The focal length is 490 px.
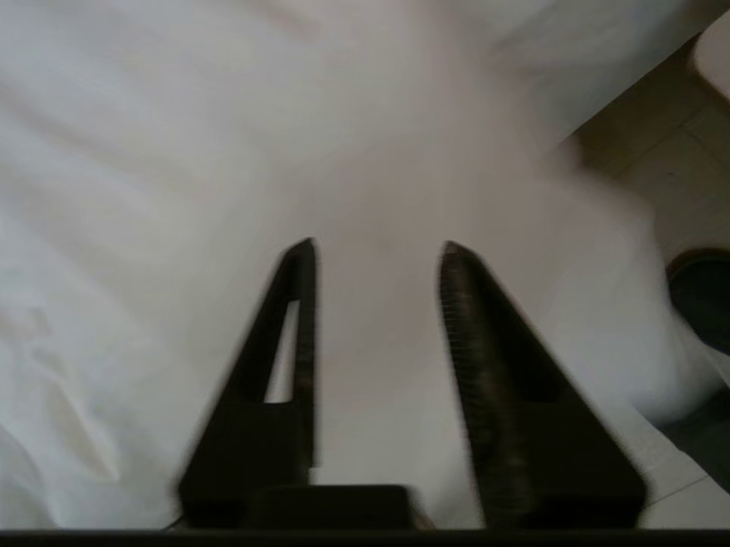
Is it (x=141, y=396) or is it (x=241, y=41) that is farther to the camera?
(x=141, y=396)

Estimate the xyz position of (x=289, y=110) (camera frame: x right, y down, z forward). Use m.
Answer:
(-0.041, -0.087, 0.260)

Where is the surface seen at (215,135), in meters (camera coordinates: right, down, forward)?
(-0.085, -0.078, 0.274)

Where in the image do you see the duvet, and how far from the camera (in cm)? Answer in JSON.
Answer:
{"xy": [81, 191], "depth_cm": 30.8}

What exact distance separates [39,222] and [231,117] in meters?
0.16

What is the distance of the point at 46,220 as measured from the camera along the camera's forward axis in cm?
31.6

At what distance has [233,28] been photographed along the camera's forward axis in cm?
25.1

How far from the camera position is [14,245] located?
0.32m

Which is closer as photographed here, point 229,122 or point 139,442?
point 229,122

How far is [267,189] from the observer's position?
284 mm

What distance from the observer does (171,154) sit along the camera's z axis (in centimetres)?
29.1

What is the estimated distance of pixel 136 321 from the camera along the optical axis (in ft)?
1.05

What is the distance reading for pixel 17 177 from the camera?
315 mm

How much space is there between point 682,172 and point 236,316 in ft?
2.20

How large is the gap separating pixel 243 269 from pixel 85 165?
4.81 inches

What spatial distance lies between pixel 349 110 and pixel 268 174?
60 millimetres

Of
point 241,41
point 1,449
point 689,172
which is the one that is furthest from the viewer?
point 689,172

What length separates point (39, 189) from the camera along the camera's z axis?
1.027 ft
